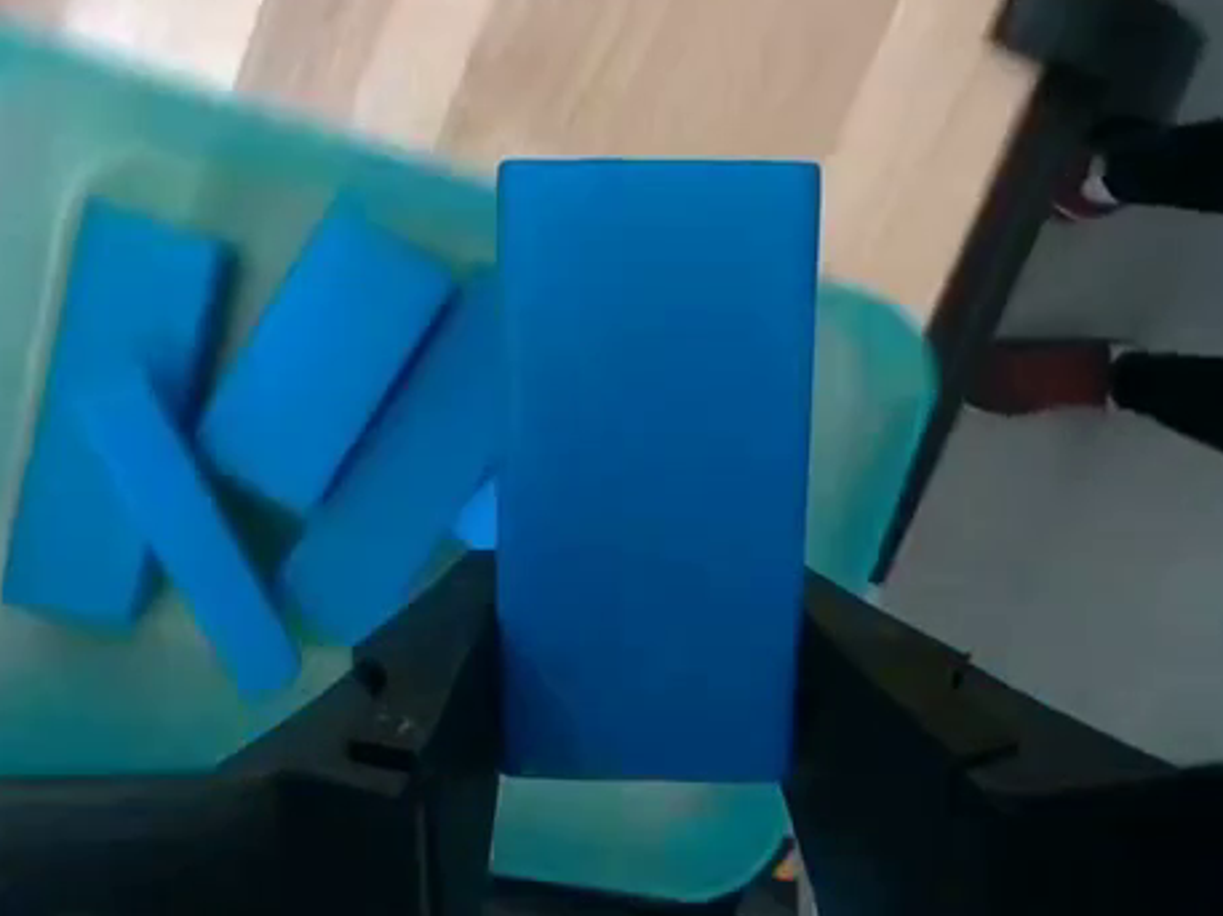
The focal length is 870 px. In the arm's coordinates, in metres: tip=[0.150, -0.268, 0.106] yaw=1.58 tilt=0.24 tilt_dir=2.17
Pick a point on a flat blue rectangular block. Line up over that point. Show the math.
Flat blue rectangular block: at (658, 458)
Where the gripper would land: (624, 602)
Gap right in the image: about -0.004 m
Gap up in the image: about 0.024 m
Image right, in the arm's axes = (cos(yaw), sin(yaw)) = (cos(1.58), sin(1.58)) = (-0.009, 1.000)
Image up, in the arm's axes = (-sin(yaw), cos(yaw)) = (-1.000, -0.009)
Move = gap right * image right + gap up * image up = -0.004 * (-0.009, 1.000) + 0.024 * (-1.000, -0.009) = (-0.024, -0.004) m
Goal = tip + move = (0.150, -0.268) + (-0.024, -0.004) = (0.126, -0.272) m
Length of the move = sqrt((-0.024)^2 + (-0.004)^2) = 0.024 m
Lined up already (within 0.02 m)? 0.024 >= 0.02, so no
